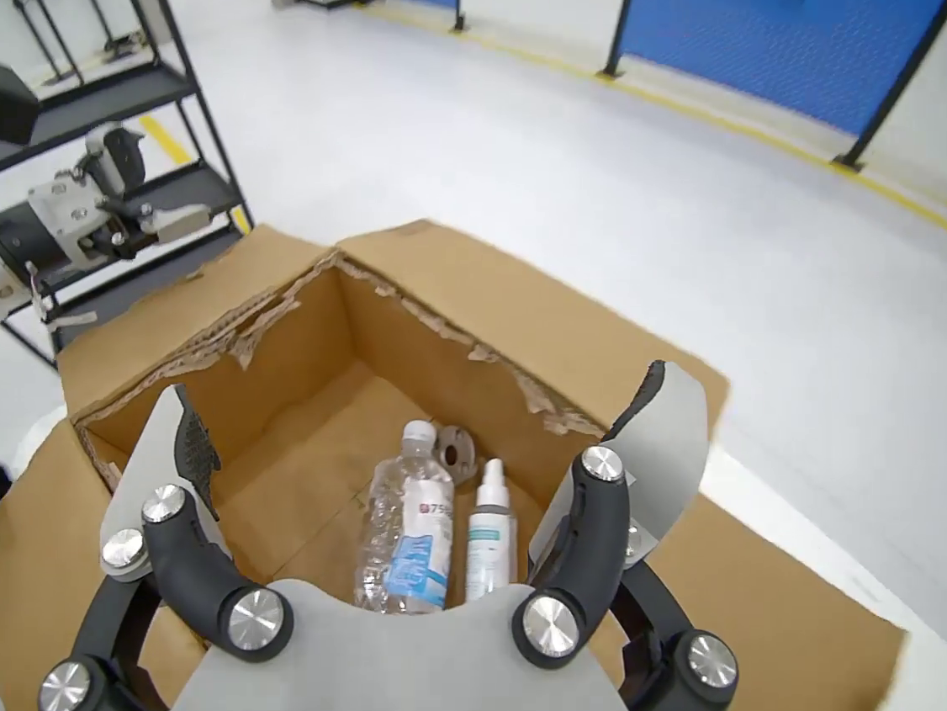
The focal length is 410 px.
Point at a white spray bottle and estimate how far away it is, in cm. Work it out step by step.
Position in the image: (489, 540)
Opposite edges: (468, 529), (516, 531)
Span in pixels = sqrt((516 - 468)^2 + (531 - 529)^2) = 48 px
Physical span ≈ 4.0 cm
Depth = focal length * physical span / span in pixels = 410 * 4.0 / 48 = 34.2 cm
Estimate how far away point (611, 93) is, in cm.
231.4
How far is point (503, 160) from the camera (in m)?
1.925
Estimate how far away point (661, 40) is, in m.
2.175
